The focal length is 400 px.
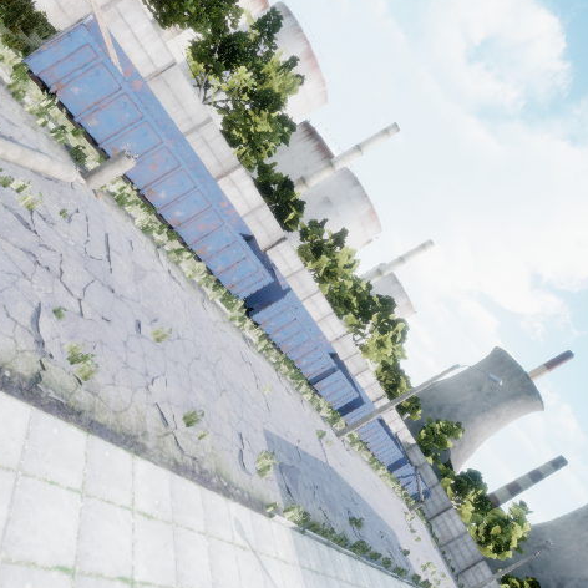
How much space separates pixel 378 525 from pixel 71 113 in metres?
23.8

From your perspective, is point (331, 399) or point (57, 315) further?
point (331, 399)

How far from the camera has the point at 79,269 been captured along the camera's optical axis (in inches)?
354

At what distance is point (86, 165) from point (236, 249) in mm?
6929

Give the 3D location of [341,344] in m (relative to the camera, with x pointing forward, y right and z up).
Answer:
(35.12, 4.35, -4.46)

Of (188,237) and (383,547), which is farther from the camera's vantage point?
(383,547)

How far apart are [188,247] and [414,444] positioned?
152 feet

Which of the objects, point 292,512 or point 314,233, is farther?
point 314,233

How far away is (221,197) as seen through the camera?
823 inches

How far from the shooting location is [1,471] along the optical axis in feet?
16.6

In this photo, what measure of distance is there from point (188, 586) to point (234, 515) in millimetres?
2524

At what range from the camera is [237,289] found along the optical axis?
63.8 ft

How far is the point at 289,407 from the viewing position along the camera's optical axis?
61.3 ft

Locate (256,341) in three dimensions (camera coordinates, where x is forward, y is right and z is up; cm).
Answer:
(1927, -175, -229)

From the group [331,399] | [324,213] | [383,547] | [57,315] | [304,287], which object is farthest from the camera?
[324,213]

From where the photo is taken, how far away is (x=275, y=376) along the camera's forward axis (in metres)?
19.6

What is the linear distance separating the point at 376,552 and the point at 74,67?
21.7 metres

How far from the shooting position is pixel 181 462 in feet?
27.8

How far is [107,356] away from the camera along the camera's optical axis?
8.23 metres

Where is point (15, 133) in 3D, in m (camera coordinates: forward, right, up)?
(9.88, -6.52, 3.78)

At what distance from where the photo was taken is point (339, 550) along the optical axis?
1392 cm

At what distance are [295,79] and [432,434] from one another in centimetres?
4857

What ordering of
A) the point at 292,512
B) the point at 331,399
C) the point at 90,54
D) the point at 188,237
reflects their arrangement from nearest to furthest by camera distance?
1. the point at 292,512
2. the point at 90,54
3. the point at 188,237
4. the point at 331,399
